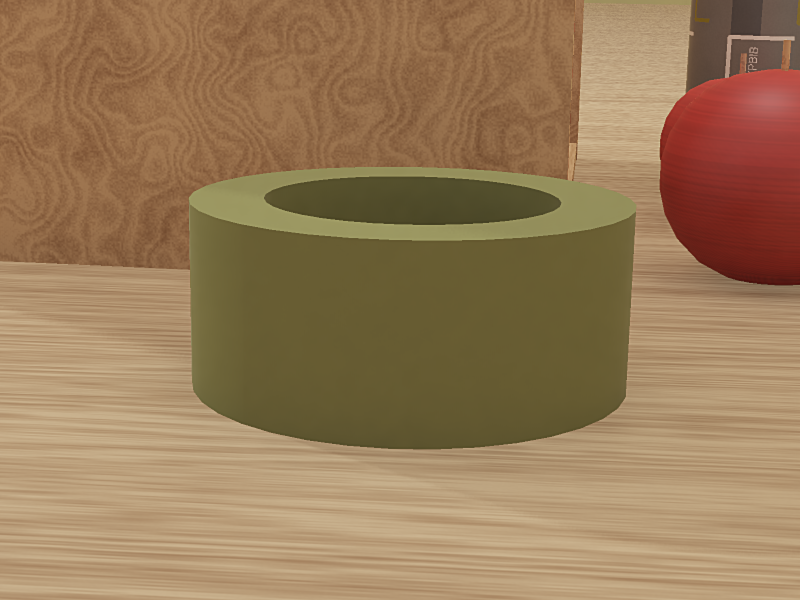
Prompt: The surface at (x=286, y=383) closer than the surface at (x=343, y=10)? Yes or no?
Response: Yes

Prompt: The surface at (x=451, y=114) closer than the surface at (x=542, y=210)? Yes or no?
Response: No

Prompt: The surface at (x=252, y=143) closer than the surface at (x=319, y=212)? Yes or no?
Response: No

Prompt: How far from the camera would you say the surface at (x=218, y=476) is? No need to be exact.
Response: 305 mm

